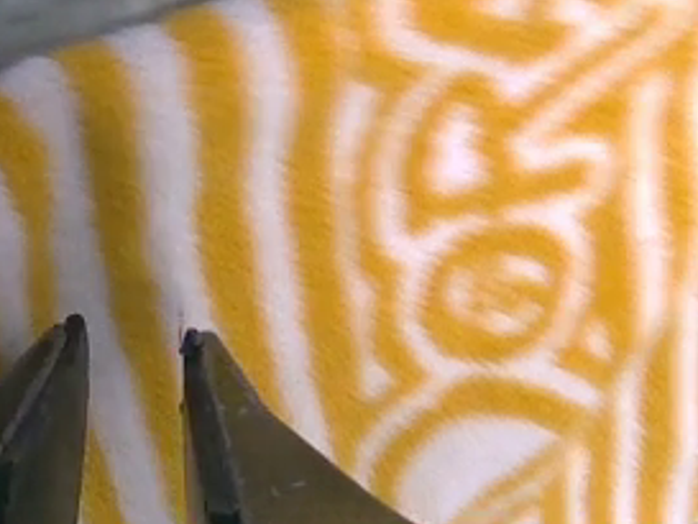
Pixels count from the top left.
**Question:** From the viewpoint of this shot, is point column 466, row 394 under 10 cm away? Reply YES or NO.
**Answer:** NO.

**Question:** From the viewpoint of this shot, is point column 24, row 313 under 30 cm away? Reply YES or NO.
**Answer:** YES.

**Question:** From the viewpoint of this shot, is point column 415, row 407 under 30 cm away? Reply YES or NO.
**Answer:** YES.

**Question:** From the viewpoint of this shot, is point column 504, row 85 under 10 cm away? Reply YES or NO.
**Answer:** NO.

**Question:** From the viewpoint of this shot, is point column 318, row 60 under 30 cm away? Reply YES or NO.
**Answer:** YES.

